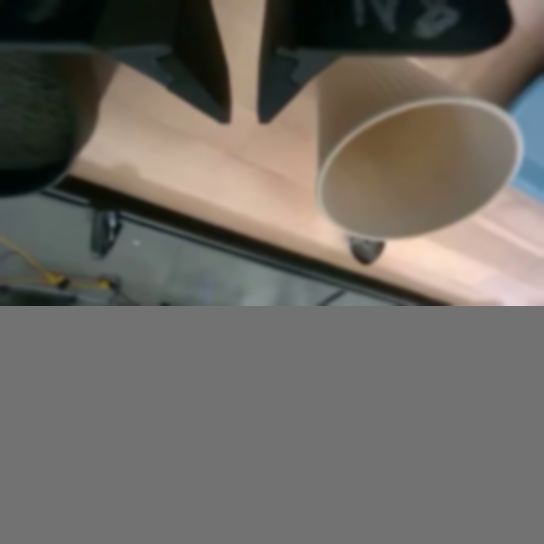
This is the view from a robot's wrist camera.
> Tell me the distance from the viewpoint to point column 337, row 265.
37.7cm.
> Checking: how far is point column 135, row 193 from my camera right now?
29.3cm.
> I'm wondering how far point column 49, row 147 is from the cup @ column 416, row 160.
18.9cm.
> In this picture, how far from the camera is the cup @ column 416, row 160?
15.7cm.
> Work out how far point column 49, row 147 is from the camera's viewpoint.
12.8cm.
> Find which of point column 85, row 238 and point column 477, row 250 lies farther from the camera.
Point column 85, row 238.
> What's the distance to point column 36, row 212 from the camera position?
153.4cm.
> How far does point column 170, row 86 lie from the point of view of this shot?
7.7cm.
